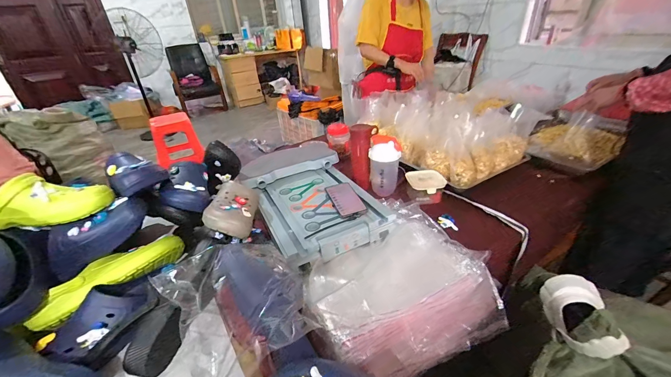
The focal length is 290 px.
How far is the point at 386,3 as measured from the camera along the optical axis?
4.819ft

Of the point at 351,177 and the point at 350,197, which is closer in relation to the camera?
the point at 350,197

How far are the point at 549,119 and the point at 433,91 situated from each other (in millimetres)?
746

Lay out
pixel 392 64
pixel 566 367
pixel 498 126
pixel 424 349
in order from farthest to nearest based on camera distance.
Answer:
1. pixel 392 64
2. pixel 498 126
3. pixel 566 367
4. pixel 424 349

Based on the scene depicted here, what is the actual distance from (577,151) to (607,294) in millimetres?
585

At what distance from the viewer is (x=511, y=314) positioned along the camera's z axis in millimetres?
934

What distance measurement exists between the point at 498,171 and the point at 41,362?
1272 mm

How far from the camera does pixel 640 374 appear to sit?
0.537 m

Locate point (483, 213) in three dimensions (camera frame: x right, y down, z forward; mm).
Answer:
(445, 77, 871)

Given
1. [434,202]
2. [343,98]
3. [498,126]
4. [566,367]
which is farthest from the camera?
[343,98]

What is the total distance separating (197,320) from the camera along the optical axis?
23.87 inches

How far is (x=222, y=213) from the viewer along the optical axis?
65.8 cm

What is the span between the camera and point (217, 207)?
677 millimetres

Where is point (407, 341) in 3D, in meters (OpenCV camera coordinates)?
(0.123, 0.263, 0.498)

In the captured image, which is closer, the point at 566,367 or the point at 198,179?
the point at 566,367

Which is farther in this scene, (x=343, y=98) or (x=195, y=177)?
(x=343, y=98)

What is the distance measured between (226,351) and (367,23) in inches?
61.27

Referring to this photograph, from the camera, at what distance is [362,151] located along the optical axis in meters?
0.942

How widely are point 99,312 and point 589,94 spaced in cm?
179.4

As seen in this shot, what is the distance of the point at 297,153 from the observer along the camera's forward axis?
3.627 feet

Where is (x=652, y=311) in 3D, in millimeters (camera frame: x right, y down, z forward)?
(899, 348, 820)

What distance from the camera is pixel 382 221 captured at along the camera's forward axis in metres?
0.748

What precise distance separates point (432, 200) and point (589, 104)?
103.0 centimetres
